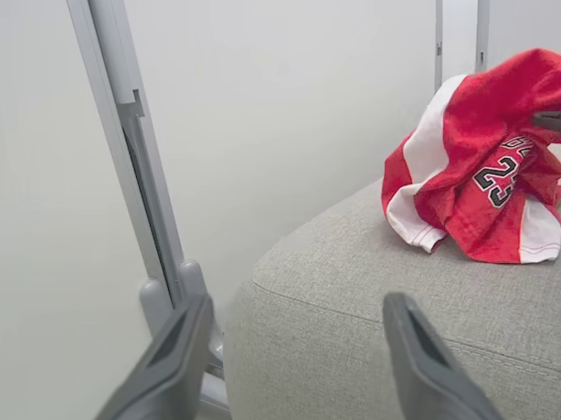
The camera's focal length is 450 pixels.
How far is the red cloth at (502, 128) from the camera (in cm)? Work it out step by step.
Real span ≈ 15.1 cm
Edges: (458, 243), (533, 49)
Apparent span = √((533 - 458)² + (243 - 49)²) = 208 px
Distance = focal length · real span / apparent span = 450 · 15.1 / 208 = 32.7 cm
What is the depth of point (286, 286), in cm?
40.3
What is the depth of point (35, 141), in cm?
49.3
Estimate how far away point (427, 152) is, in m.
0.368
